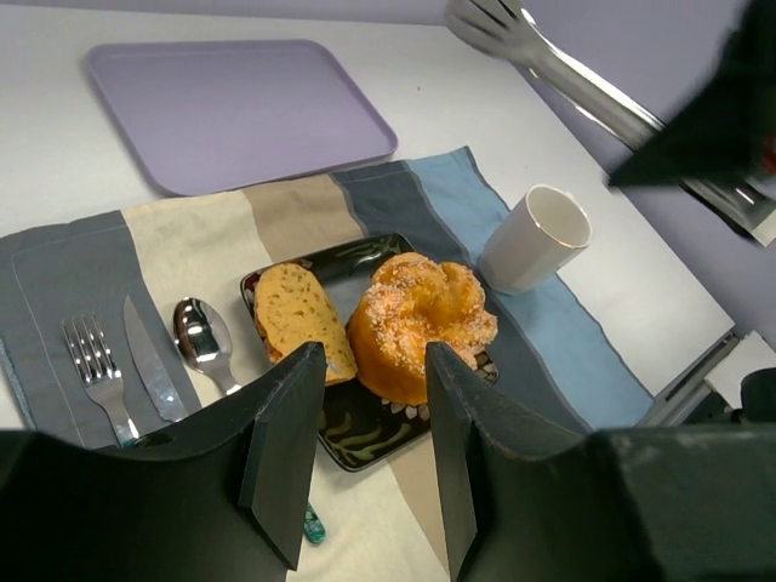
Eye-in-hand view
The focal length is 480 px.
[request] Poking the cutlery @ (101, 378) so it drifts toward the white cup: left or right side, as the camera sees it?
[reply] left
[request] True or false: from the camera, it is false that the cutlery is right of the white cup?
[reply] true
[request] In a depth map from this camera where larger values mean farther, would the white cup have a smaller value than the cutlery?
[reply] no
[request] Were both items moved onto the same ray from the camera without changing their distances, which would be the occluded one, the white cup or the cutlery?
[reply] the white cup
